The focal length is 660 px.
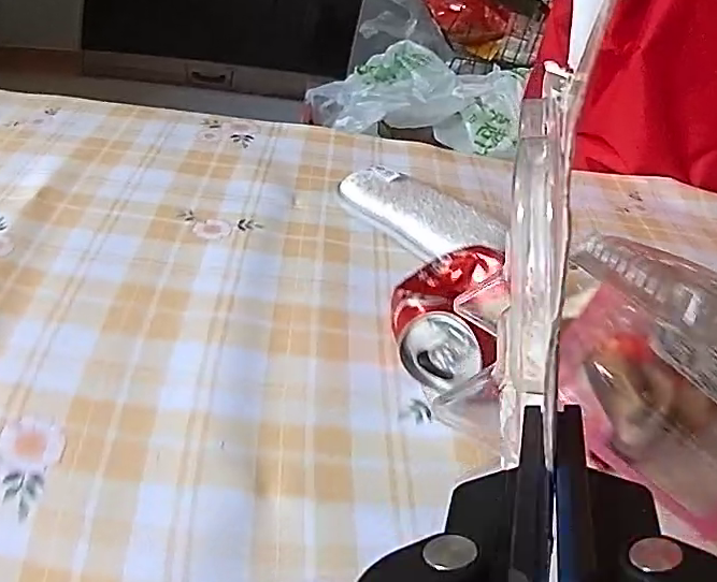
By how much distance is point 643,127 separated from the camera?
2.191ft

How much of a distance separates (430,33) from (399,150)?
91.8cm

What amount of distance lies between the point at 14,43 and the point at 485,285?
2.093 m

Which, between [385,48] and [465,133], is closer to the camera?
[465,133]

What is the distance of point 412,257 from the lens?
502 mm

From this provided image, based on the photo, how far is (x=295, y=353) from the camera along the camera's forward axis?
39.4 cm

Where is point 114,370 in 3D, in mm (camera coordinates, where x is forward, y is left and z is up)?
(358, 141, -45)

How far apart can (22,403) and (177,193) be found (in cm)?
24.3

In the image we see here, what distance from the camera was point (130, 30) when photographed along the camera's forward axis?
1.917 m

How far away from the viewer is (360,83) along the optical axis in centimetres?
138.3

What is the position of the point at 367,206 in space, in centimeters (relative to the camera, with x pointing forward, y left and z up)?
(52.6, -0.6, 6.6)

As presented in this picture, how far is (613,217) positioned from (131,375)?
47.6 centimetres

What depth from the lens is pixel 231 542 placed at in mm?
284

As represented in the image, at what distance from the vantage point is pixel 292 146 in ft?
2.059

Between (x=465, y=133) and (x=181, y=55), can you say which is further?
(x=181, y=55)

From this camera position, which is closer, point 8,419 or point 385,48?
point 8,419

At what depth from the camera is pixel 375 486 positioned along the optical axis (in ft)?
1.055
